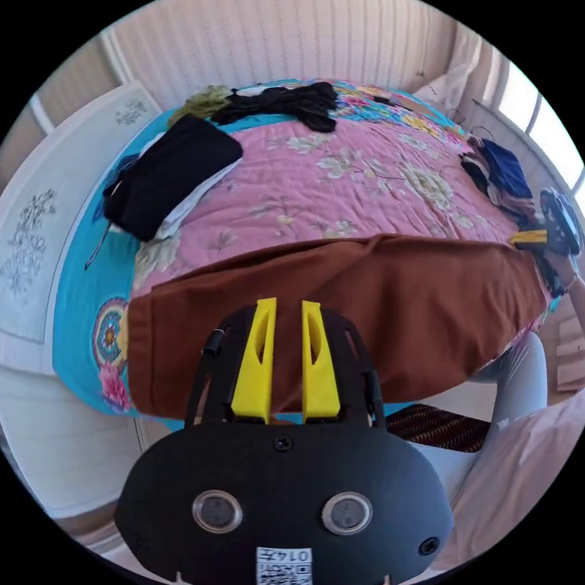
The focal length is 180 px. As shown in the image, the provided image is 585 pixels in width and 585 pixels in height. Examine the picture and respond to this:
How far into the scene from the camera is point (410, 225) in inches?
14.71

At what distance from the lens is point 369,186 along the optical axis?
420 mm

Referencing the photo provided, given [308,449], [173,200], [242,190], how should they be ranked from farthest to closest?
1. [242,190]
2. [173,200]
3. [308,449]

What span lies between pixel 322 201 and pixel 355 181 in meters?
0.138

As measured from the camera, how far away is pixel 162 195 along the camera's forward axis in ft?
1.003

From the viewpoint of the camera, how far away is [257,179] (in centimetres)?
42.6

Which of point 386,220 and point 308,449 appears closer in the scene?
point 308,449

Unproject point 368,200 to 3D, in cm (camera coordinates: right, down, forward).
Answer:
(18.9, -22.9, 39.9)

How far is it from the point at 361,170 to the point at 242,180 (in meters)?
0.336

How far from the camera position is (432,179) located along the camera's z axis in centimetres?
43.3

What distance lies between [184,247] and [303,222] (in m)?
0.271

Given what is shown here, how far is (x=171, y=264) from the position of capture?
349 millimetres

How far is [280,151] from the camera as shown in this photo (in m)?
0.468

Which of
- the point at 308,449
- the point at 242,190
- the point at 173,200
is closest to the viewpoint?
the point at 308,449

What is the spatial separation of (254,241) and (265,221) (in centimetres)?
5.5

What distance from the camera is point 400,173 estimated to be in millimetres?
443

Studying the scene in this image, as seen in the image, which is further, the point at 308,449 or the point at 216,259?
the point at 216,259

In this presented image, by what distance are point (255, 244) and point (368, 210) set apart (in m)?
0.273

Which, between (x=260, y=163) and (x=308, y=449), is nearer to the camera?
(x=308, y=449)

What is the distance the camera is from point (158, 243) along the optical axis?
38.0cm

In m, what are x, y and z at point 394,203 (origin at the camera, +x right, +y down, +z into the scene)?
(0.266, -0.234, 0.401)

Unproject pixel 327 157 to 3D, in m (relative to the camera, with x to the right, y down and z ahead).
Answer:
(0.108, -0.407, 0.461)

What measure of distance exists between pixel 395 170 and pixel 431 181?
0.446 ft
